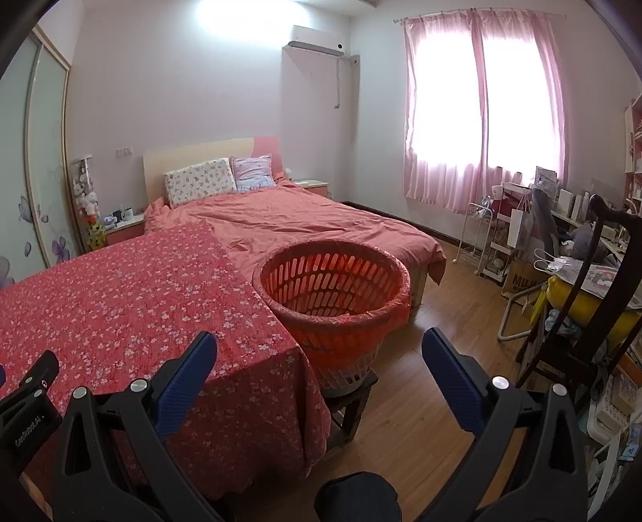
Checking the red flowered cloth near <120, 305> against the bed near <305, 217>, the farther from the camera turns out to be the bed.
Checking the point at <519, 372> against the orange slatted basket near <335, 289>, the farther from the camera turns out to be the point at <519, 372>.
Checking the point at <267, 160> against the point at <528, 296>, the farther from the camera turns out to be the point at <267, 160>.
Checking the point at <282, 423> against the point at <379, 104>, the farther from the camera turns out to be the point at <379, 104>.
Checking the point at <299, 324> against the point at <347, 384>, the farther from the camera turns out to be the point at <347, 384>.
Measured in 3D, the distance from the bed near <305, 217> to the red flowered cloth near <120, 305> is 1.272 m.
